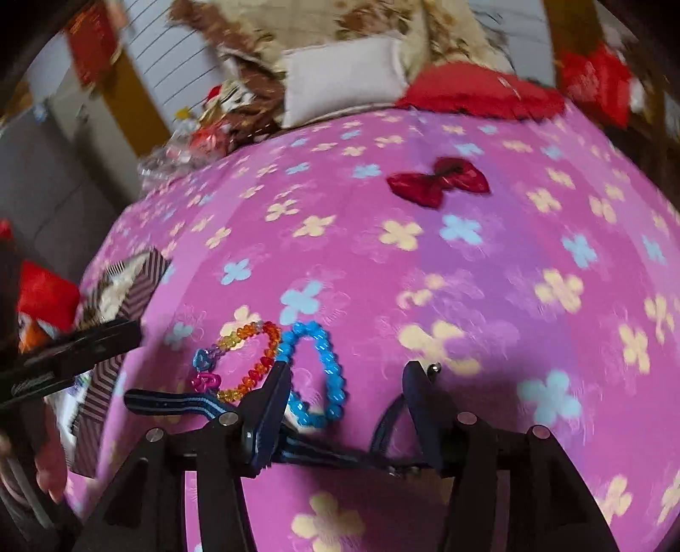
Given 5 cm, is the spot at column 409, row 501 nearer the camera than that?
No
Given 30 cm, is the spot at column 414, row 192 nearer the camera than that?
Yes
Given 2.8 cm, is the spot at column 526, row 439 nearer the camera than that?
No
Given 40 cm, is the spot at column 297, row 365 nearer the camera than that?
Yes
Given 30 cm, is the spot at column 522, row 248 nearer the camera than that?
Yes
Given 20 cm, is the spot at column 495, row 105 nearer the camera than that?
No
